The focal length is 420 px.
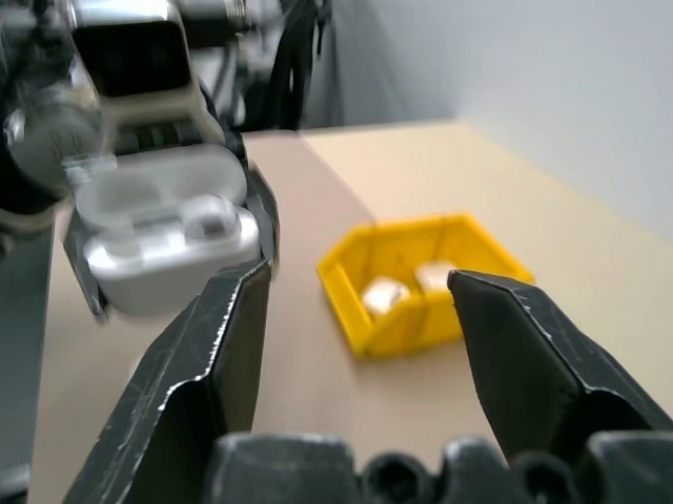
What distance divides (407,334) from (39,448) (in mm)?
288

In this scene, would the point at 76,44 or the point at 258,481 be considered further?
the point at 76,44

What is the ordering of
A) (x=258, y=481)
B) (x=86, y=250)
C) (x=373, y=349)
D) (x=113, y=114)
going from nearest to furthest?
(x=258, y=481) → (x=86, y=250) → (x=113, y=114) → (x=373, y=349)

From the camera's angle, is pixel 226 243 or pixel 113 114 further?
pixel 113 114

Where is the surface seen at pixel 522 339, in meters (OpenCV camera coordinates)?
(0.032, 0.015, 0.070)

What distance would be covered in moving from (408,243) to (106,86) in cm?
32.1

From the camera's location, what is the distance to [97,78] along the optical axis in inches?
6.22

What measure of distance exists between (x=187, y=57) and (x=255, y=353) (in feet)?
0.455

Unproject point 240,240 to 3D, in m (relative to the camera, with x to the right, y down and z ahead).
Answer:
(-0.030, -0.004, 0.137)

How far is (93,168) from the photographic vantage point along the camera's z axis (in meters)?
0.152

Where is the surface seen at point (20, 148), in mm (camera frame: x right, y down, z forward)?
(-188, -63, 247)

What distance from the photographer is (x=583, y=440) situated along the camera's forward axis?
6.1 cm

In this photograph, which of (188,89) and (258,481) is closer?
(258,481)

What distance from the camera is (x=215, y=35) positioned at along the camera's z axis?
0.571 feet

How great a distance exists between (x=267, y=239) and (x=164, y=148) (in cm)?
7.4

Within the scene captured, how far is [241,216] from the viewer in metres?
0.147

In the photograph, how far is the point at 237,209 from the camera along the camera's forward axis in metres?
0.149

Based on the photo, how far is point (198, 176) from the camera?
0.533 feet

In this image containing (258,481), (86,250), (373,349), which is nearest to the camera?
(258,481)

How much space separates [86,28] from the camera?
0.144 m

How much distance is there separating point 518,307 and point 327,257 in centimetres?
34.3

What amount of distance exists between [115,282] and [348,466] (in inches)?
3.96

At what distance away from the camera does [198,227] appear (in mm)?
132
